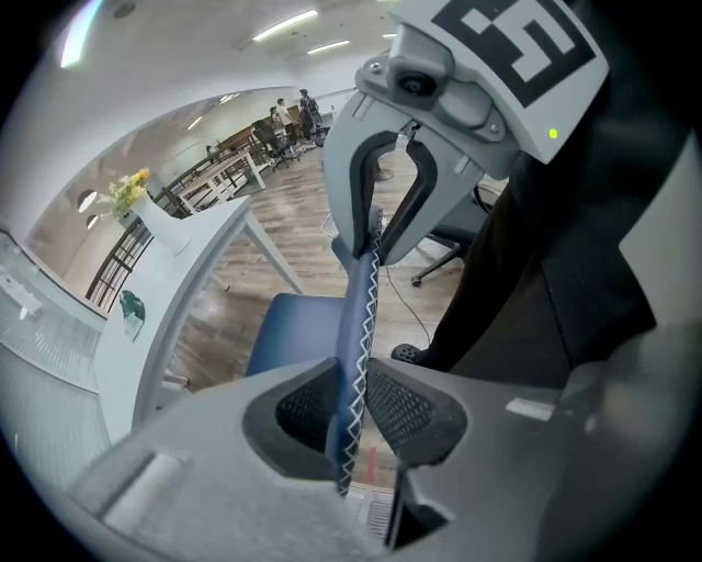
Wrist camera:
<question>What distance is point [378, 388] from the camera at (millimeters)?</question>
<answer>Approximately 85 mm.</answer>
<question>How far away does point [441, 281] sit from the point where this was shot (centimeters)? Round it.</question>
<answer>Approximately 98 cm.</answer>
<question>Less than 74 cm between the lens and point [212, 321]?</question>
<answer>No.</answer>
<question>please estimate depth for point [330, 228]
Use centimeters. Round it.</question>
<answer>Approximately 151 cm.</answer>
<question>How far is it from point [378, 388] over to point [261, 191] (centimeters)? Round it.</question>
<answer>Approximately 332 cm.</answer>
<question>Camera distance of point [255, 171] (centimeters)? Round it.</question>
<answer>Approximately 240 cm.</answer>
